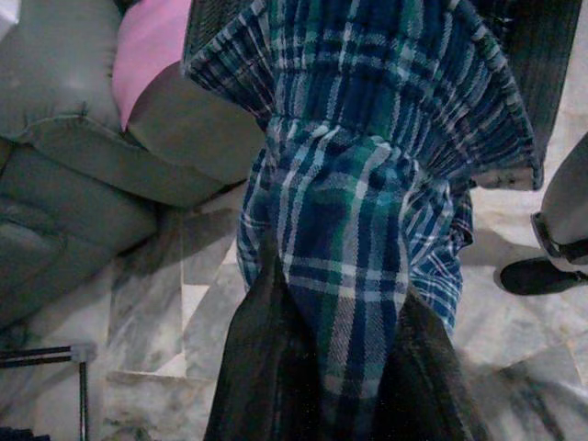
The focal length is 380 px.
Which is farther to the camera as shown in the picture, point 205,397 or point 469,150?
point 205,397

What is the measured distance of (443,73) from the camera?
0.248 feet

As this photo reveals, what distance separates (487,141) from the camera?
3.69 inches

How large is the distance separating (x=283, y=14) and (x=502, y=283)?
0.74 m

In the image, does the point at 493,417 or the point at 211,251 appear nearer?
the point at 493,417

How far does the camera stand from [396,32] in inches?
2.76

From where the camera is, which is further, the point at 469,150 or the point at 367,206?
the point at 469,150

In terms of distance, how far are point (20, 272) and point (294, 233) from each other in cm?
113.0

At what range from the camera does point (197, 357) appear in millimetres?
925

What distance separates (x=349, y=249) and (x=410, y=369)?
21 millimetres

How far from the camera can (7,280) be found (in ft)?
3.12

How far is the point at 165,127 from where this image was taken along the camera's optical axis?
0.74 metres

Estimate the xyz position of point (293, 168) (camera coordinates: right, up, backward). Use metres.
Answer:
(-0.001, 0.010, -0.070)

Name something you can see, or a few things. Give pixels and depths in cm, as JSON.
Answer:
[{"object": "plaid cloth", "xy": [349, 231], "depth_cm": 6.1}]

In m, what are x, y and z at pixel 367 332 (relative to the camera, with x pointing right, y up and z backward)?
(0.011, -0.017, -0.059)

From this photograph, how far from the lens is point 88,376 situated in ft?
3.49

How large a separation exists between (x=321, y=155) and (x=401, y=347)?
3.6 cm

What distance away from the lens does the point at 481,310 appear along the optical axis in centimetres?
68.7
